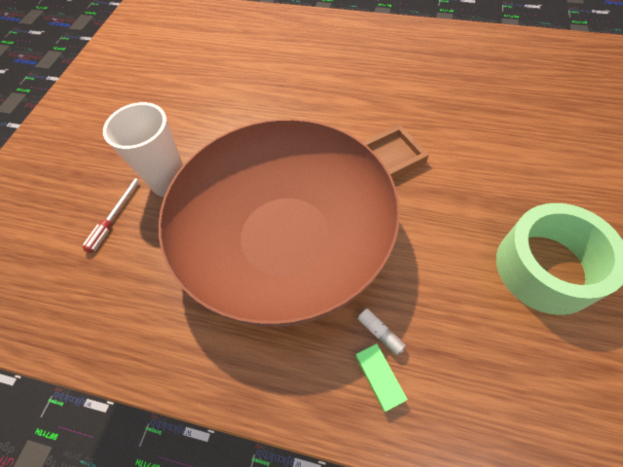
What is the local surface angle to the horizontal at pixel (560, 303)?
90°
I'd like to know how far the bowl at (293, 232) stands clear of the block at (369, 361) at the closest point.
5 centimetres
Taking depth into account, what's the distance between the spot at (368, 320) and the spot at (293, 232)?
13 centimetres
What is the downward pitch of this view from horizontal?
60°
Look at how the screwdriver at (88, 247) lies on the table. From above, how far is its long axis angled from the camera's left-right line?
70°
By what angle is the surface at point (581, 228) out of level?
90°
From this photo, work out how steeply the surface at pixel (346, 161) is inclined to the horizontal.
48°
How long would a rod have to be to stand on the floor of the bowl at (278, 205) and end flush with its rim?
6 centimetres
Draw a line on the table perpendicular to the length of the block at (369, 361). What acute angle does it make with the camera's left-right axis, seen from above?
20°
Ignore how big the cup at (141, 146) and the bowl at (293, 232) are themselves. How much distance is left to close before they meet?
2 centimetres
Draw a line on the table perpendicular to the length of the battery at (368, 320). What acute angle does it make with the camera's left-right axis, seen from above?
38°
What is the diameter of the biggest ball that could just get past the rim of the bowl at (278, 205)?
23 centimetres
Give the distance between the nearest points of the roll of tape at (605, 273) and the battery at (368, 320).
13 centimetres
